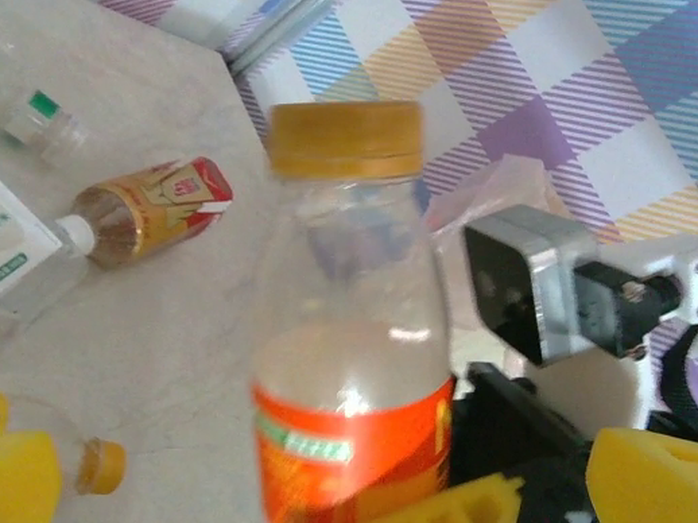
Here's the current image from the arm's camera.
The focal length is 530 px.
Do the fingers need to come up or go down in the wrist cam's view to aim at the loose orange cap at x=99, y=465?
down
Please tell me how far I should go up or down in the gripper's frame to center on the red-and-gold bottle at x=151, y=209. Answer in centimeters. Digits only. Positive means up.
-7.4
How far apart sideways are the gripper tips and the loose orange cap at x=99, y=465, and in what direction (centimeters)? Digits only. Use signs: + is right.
-12.7
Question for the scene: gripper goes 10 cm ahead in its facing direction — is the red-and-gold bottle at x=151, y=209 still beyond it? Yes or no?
Yes.
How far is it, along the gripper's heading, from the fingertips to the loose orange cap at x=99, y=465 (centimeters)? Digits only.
15.3
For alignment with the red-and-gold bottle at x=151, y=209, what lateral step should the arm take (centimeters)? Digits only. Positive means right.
-13.0
